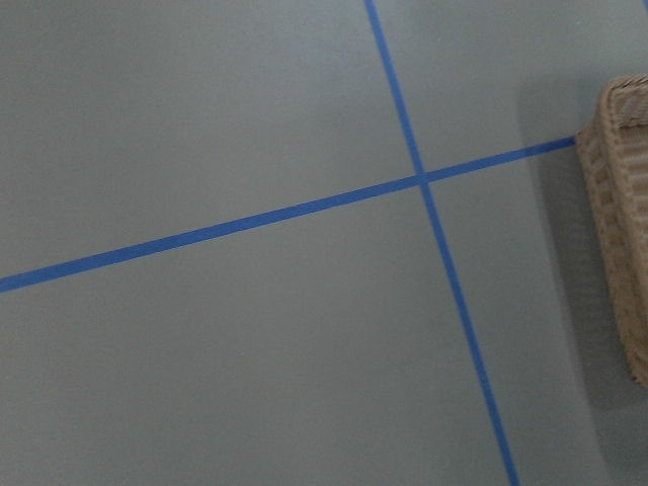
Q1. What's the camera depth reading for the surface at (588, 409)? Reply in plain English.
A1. Depth: 18 inches.

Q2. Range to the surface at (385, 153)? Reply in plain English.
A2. Maybe 17 inches.

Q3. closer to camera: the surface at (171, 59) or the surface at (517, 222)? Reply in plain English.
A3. Pretty sure it's the surface at (171, 59).

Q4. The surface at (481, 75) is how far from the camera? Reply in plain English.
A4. 18 inches, roughly.

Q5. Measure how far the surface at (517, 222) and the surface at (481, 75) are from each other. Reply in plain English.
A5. Roughly 6 inches in a straight line.

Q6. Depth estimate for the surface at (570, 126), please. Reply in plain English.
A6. Maybe 19 inches.

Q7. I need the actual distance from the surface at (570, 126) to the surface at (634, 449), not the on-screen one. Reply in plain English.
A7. roughly 13 inches

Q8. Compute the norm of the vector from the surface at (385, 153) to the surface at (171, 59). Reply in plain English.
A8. Close to 8 inches.

